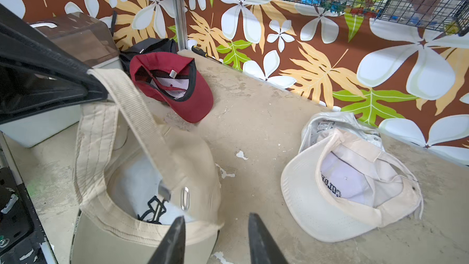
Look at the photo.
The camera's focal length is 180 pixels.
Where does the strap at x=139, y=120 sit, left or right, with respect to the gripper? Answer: Left.
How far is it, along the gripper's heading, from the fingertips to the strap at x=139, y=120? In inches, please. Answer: 1.9 in.
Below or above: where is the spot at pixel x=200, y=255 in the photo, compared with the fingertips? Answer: Below.
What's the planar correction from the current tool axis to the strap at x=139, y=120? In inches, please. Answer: 2.1 in left, 1.4 in up.
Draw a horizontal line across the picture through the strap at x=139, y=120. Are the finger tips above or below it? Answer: Below.
